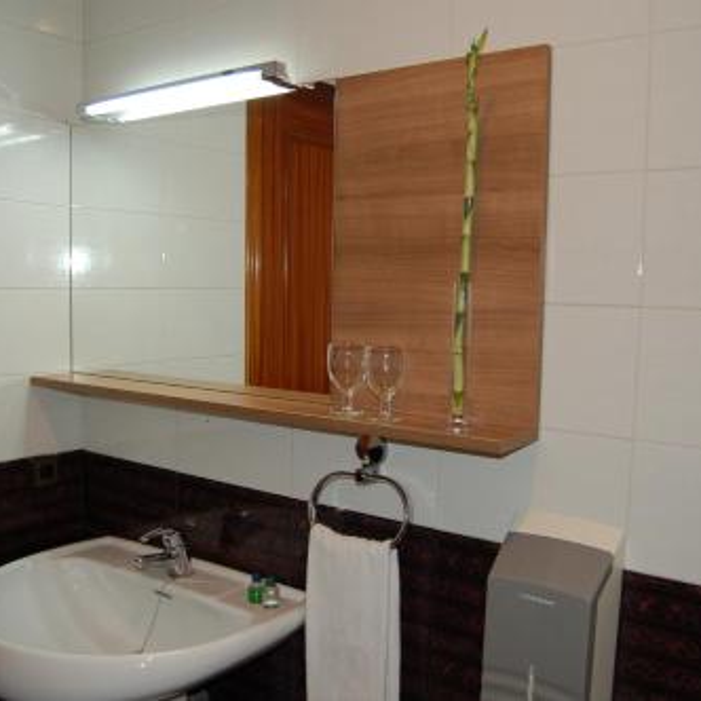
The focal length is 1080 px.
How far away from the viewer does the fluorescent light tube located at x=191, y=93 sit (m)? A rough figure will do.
2.43 m
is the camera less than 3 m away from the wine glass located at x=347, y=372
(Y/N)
Y
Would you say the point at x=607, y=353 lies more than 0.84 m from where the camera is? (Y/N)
Y
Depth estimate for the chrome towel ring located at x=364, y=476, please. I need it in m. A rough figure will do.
2.14 m
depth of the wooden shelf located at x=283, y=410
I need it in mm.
2133 mm
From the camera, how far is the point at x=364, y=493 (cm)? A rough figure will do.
223 cm
